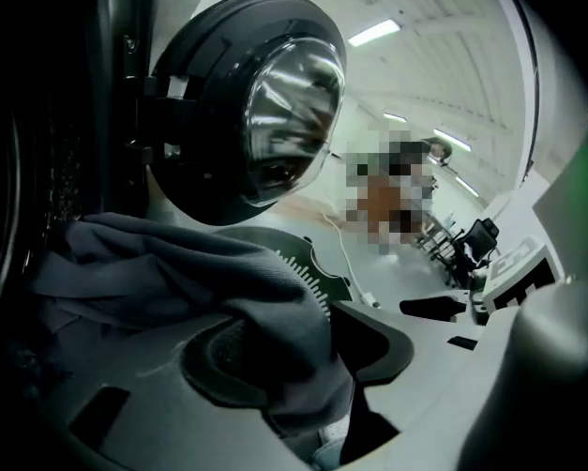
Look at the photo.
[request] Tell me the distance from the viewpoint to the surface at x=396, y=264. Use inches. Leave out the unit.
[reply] 40.4
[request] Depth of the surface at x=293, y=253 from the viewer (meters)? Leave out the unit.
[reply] 0.332
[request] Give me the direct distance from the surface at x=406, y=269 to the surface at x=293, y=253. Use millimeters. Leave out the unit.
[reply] 1264
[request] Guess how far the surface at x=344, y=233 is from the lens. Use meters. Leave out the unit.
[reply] 0.990
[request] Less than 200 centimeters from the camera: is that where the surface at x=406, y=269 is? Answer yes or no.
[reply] Yes
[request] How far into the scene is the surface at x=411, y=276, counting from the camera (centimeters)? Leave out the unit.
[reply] 101.3
